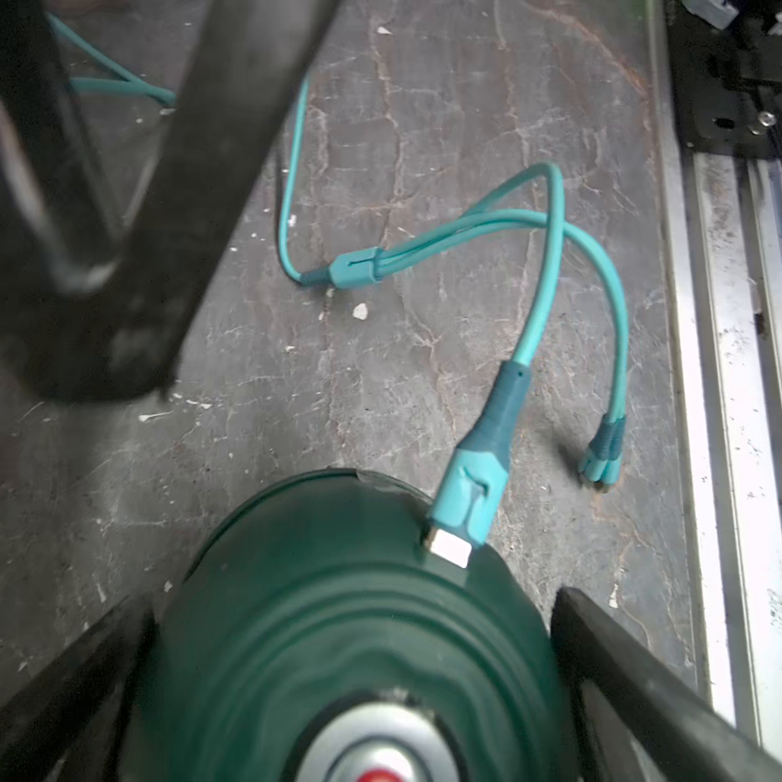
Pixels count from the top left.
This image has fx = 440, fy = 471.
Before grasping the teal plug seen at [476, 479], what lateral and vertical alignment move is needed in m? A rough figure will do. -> Right 0.02 m, up 0.04 m.
